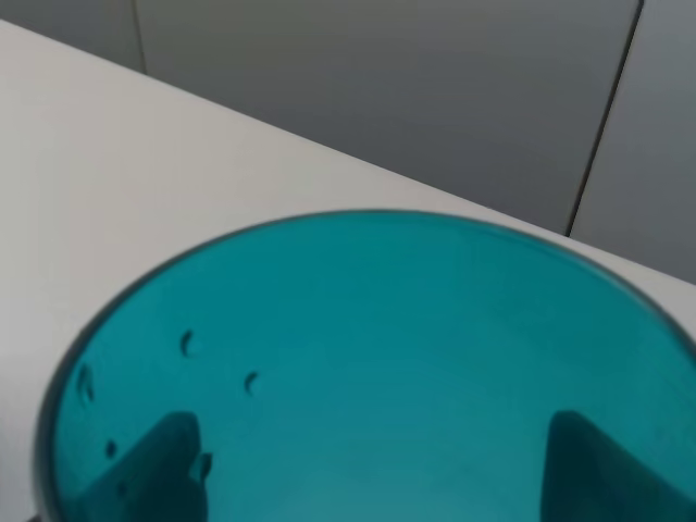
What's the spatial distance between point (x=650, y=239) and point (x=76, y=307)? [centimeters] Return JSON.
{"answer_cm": 36.0}
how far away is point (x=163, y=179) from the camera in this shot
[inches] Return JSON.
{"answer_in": 12.8}
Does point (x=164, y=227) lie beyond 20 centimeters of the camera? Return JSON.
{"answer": true}
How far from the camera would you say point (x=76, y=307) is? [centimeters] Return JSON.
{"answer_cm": 26.1}
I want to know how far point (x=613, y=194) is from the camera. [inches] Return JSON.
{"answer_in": 17.2}
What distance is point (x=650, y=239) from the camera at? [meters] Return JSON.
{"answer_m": 0.441}
